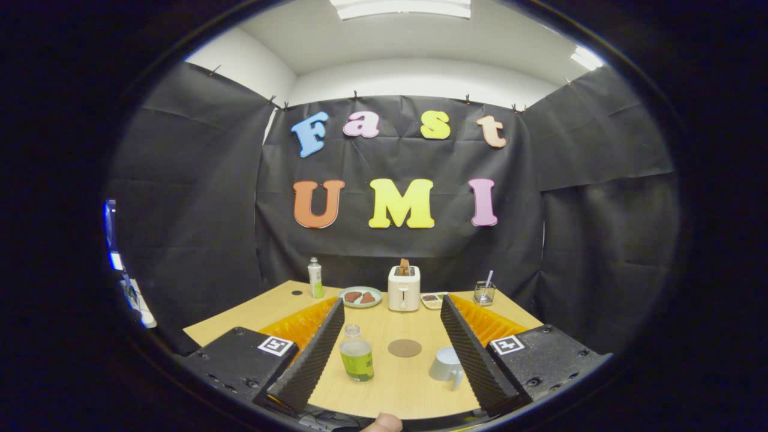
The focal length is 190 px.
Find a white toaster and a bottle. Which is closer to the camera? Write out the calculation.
White toaster: at (404, 289), depth ~ 68.4 cm
Bottle: at (356, 353), depth ~ 25.7 cm
Comparison: 25.7 < 68.4
Closer: bottle
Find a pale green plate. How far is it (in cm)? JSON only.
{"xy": [359, 297], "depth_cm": 78.5}
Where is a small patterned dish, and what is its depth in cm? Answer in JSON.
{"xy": [433, 300], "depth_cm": 76.7}
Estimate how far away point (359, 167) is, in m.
1.079
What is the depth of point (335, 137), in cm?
111.1
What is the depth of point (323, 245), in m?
1.020
